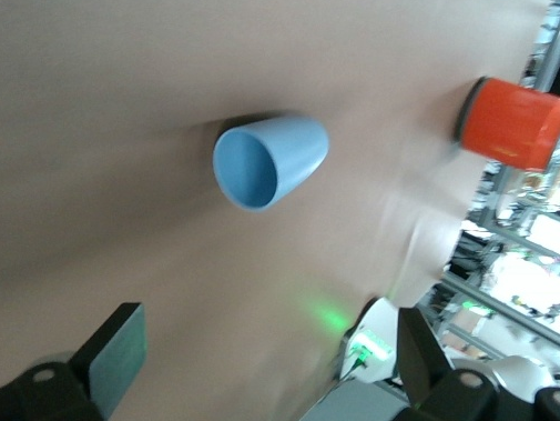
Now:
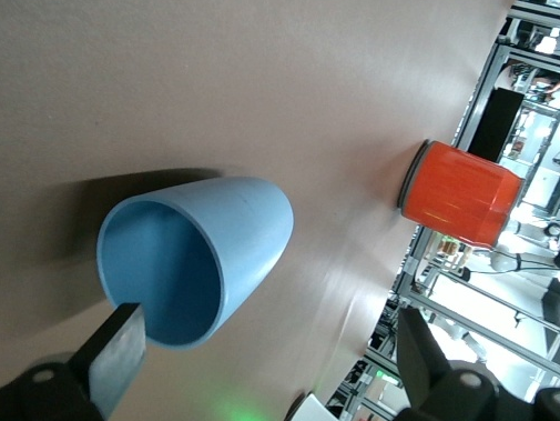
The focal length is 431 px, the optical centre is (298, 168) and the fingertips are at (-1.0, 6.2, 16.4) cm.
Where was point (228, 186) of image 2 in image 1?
[285, 121]
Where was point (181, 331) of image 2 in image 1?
[258, 202]
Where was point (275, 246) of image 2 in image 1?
[313, 158]
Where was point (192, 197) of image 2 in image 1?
[263, 128]
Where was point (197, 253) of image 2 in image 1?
[269, 163]
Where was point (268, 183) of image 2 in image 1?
[312, 119]
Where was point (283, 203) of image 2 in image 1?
[320, 132]
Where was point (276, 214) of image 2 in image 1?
[314, 138]
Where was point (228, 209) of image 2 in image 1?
[282, 134]
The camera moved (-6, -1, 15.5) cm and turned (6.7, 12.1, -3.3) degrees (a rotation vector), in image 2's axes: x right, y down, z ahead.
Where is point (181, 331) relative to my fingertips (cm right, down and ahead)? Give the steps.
Match in image 1: (258, 202)
Lens distortion: small
With the camera's turn undone = (258, 202) rotated by (-6.7, -12.1, 3.3) degrees = (158, 251)
Shift in y = 251 - 331 = -80 px
Pixels from centre = 251 - 168 = 83 px
Depth = (focal length × move down - pixels from centre × move ahead) / shift = (431 × (-1) - 83 × 15.5) / (-80) = (-431 - 1286.5) / (-80) = -1717.5 / (-80) = 21.5 cm
Right of the camera = (x - centre x) × depth / focal length = (181 - 298) × 21.5 / 431 = -5.8 cm
Down from the camera = (y - centre y) × depth / focal length = (331 - 168) × 21.5 / 431 = 8.1 cm
From the fingertips = (right, down, depth) - fingertips = (-5.8, 8.1, 21.5) - (-1.0, 6.2, 16.4) = (-4.8, 1.9, 5.1) cm
Between the fingers? no
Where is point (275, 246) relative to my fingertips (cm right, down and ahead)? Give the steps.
Match in image 1: (313, 158)
Lens distortion: small
With the camera's turn undone = (313, 158) rotated by (-6.7, -12.1, 3.3) degrees = (220, 207)
Shift in x = 220 - 275 = -55 px
Pixels from centre = 220 - 298 = -78 px
Depth = (focal length × move right - pixels from centre × move ahead) / shift = (431 × (-6) - (-78) × 15.5) / (-55) = (-2586 - (-1209)) / (-55) = -1377 / (-55) = 25.0 cm
Right of the camera = (x - centre x) × depth / focal length = (275 - 298) × 25.0 / 431 = -1.3 cm
Down from the camera = (y - centre y) × depth / focal length = (246 - 168) × 25.0 / 431 = 4.5 cm
From the fingertips = (right, down, depth) - fingertips = (-1.3, 4.5, 25.0) - (-1.0, 6.2, 16.4) = (-0.3, -1.7, 8.6) cm
Between the fingers? no
